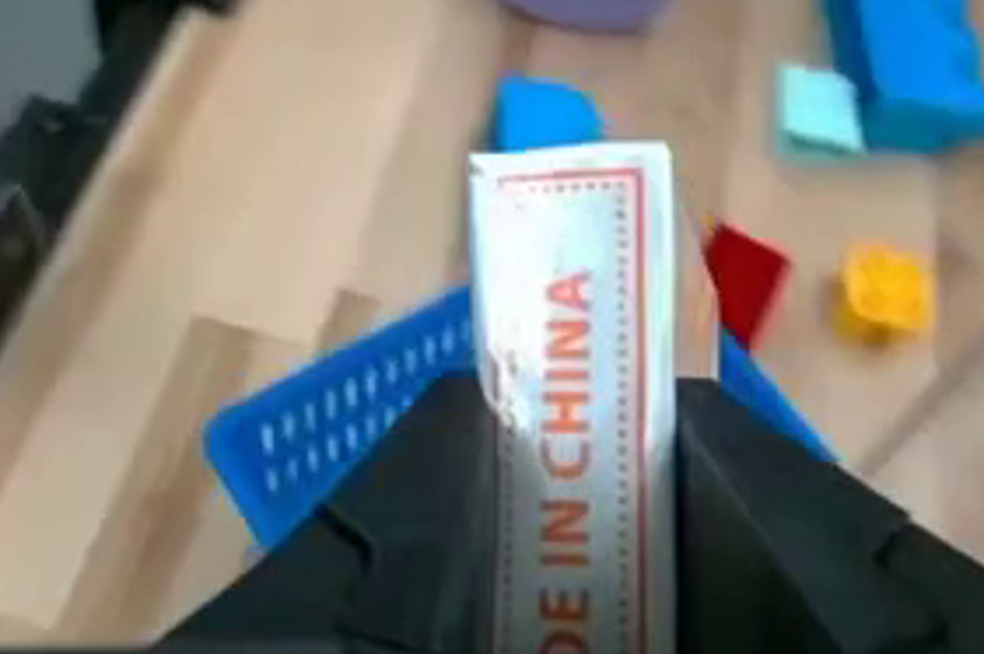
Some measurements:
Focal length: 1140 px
<question>Toward the yellow brick near [884, 309]: must the small blue slotted basket near [302, 431] shift left or right in the frame?</question>
<answer>Right.</answer>
<question>if the fingers only open to 0.87 inches, is the yellow brick near [884, 309] narrow enough for them? Reply YES or NO.</question>
<answer>NO.</answer>
<question>In the image, does the yellow brick near [884, 309] appear up or down from the small blue slotted basket near [302, 431]?</question>
<answer>Up.</answer>
